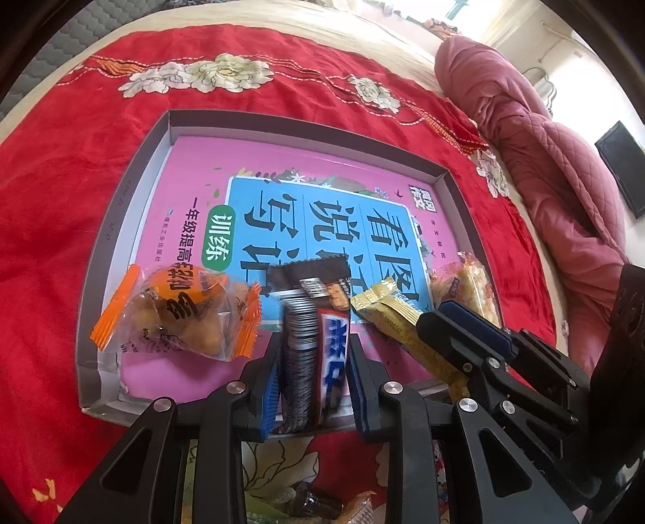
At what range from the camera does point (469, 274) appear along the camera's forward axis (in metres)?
0.16

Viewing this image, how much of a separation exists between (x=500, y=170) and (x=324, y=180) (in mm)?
433

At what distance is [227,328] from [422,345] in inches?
4.41

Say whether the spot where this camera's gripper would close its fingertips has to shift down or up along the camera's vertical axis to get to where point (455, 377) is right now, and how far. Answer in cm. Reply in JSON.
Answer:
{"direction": "down", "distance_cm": 2.6}

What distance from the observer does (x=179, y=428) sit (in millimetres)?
61

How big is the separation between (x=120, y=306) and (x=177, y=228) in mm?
74

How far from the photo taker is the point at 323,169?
0.698ft

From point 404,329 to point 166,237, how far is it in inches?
6.53

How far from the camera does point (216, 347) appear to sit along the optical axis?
0.09 m

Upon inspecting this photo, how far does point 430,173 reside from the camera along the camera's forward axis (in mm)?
252

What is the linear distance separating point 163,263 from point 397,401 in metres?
0.15

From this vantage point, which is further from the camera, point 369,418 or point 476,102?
point 476,102

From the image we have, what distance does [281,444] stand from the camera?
0.12 m

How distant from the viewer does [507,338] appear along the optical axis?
0.11 metres

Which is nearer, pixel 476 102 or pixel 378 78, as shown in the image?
pixel 378 78

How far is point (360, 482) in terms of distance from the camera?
12.2cm

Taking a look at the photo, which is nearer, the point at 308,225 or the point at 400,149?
the point at 308,225

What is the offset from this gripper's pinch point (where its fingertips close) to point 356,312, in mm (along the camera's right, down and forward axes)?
(27, -10, 36)

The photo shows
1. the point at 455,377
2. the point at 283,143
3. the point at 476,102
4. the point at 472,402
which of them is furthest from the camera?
the point at 476,102

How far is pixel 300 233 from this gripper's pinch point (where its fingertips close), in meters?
0.08

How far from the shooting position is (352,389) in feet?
0.29

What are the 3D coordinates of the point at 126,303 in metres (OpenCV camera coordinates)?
(-0.092, 0.013, 0.094)

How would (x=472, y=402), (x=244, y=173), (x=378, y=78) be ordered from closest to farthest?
(x=472, y=402)
(x=244, y=173)
(x=378, y=78)

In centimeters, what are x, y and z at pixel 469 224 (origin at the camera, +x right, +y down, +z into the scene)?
(16.1, -5.5, 22.4)

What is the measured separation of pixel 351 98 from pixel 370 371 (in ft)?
1.11

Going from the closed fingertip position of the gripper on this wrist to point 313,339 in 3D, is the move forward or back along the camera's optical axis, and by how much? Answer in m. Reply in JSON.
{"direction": "back", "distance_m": 0.041}

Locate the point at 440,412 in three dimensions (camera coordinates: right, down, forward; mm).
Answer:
(41, 46, 67)
